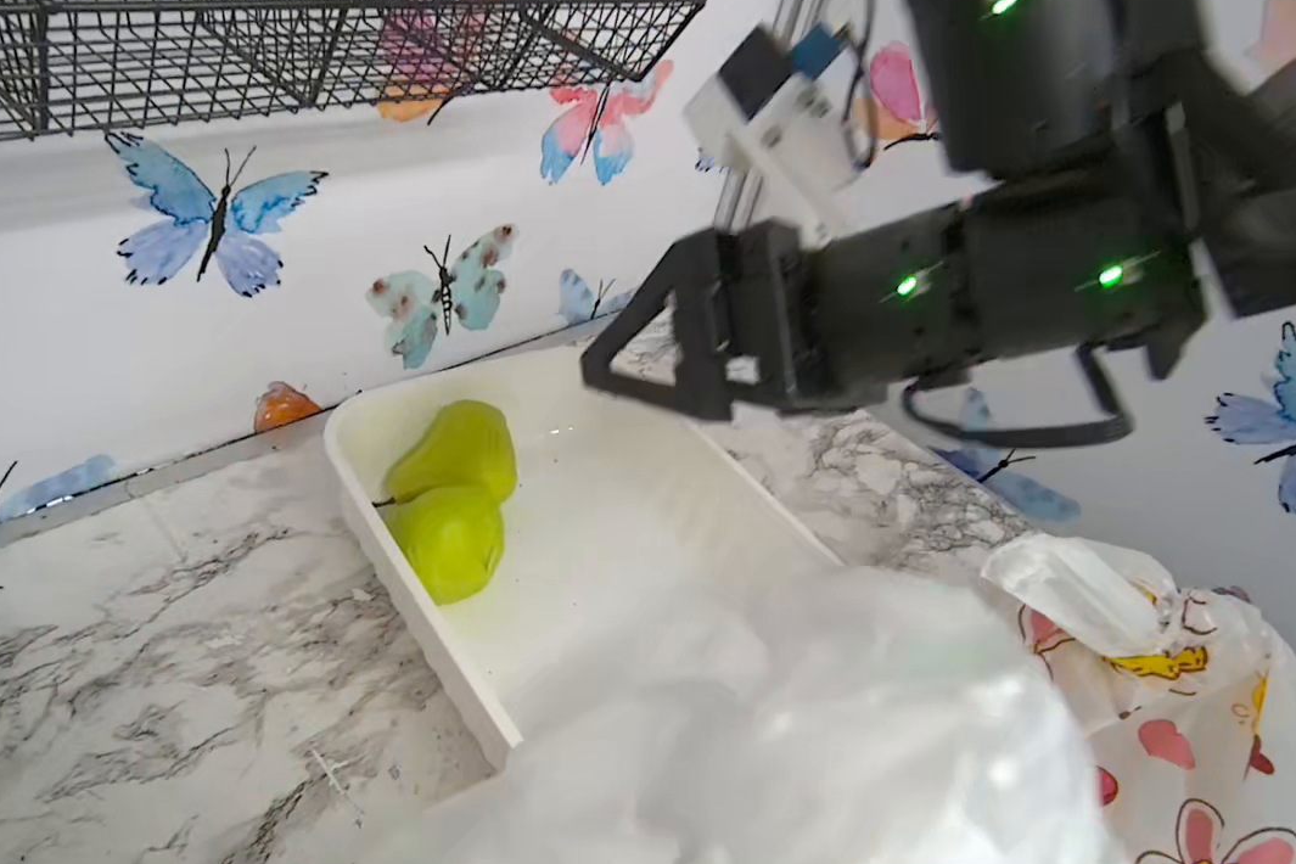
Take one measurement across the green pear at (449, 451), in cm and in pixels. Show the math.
Real size ≈ 6.8 cm
Edges: (408, 451), (512, 451)
Size in the image = 512 - 408 = 104 px
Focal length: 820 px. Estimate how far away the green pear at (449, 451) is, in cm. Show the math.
Depth = focal length × real size / size in the image = 820 × 6.8 / 104 = 53.6 cm
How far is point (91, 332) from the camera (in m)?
0.50
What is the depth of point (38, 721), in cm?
41.7
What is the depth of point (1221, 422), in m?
0.65
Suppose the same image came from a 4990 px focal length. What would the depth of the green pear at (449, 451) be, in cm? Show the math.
Depth = focal length × real size / size in the image = 4990 × 6.8 / 104 = 326.3 cm
